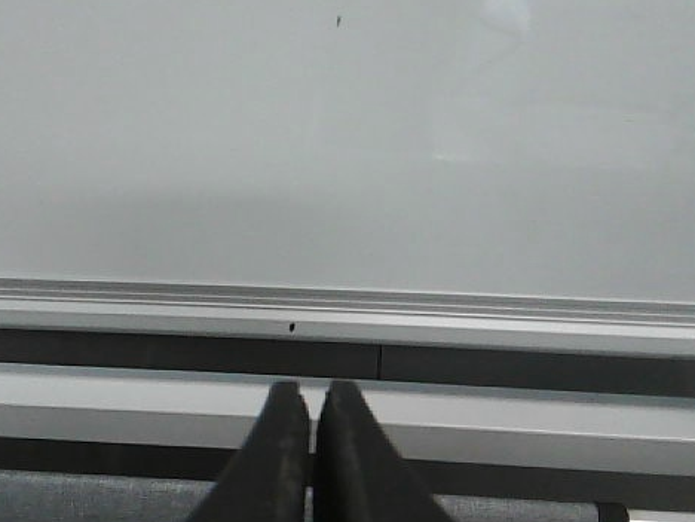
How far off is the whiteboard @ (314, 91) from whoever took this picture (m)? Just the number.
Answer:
0.204
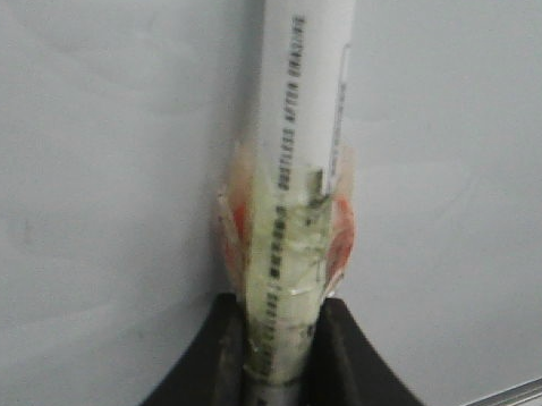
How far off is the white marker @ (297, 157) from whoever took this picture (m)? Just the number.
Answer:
0.109
